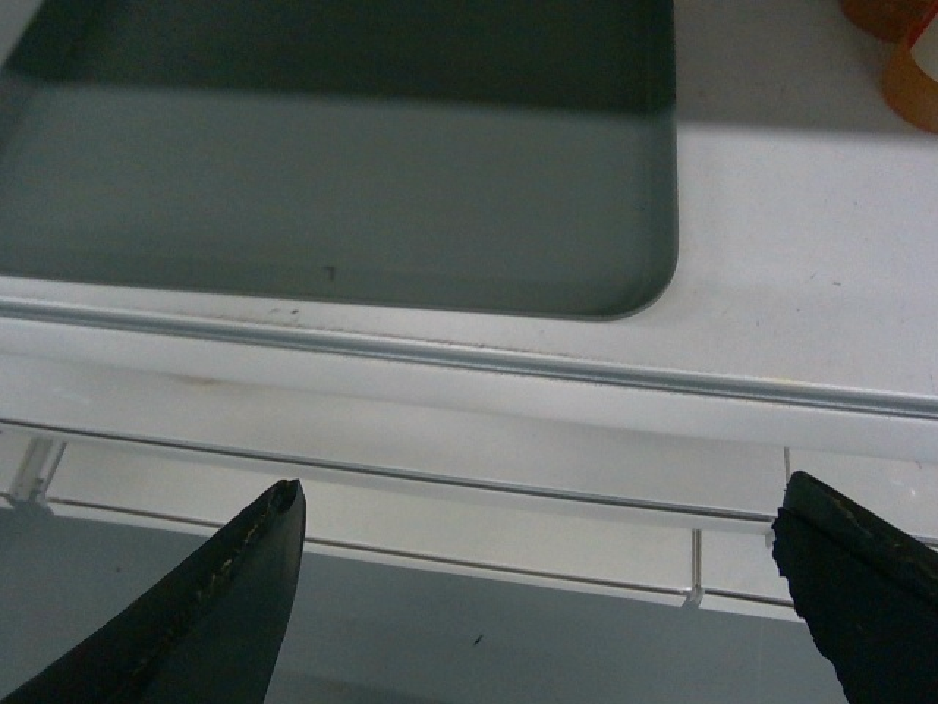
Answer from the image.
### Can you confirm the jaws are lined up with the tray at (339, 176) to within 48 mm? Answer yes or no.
no

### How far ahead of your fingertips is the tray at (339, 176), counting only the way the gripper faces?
about 214 mm

